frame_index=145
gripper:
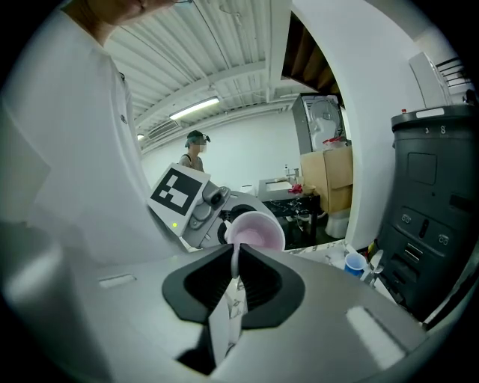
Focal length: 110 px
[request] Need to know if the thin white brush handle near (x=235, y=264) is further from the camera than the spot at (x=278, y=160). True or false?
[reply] false
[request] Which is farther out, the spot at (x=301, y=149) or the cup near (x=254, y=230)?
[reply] Of the spot at (x=301, y=149) and the cup near (x=254, y=230), the more remote from the camera is the spot at (x=301, y=149).
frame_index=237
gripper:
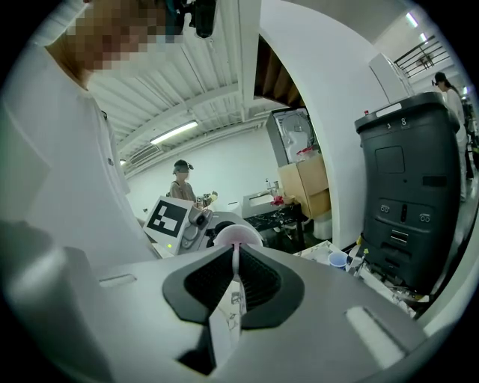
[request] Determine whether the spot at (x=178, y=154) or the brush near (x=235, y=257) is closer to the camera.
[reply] Between the spot at (x=178, y=154) and the brush near (x=235, y=257), the one that comes first in depth is the brush near (x=235, y=257).
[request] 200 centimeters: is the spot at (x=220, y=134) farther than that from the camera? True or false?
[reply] true
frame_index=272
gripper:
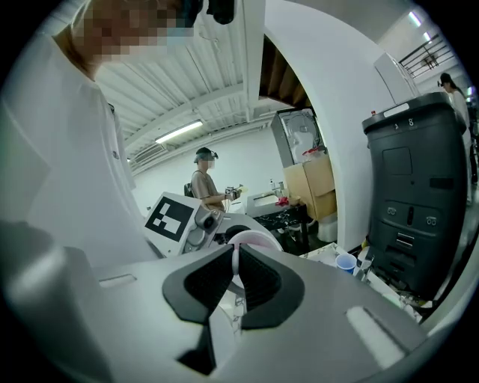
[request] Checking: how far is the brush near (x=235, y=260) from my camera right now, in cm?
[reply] The z-distance from the camera to the brush near (x=235, y=260) is 10 centimeters.
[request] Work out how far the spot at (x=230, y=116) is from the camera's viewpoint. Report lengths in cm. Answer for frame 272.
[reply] The spot at (x=230, y=116) lies at roughly 253 centimeters from the camera.
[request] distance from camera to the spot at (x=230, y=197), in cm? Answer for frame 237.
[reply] The spot at (x=230, y=197) appears at a camera distance of 320 centimeters.
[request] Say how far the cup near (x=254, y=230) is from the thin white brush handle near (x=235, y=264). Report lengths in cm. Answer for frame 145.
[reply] The segment joining the cup near (x=254, y=230) and the thin white brush handle near (x=235, y=264) has a length of 7 centimeters.
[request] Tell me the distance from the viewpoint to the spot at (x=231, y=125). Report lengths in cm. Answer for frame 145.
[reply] The distance from the camera to the spot at (x=231, y=125) is 290 centimeters.
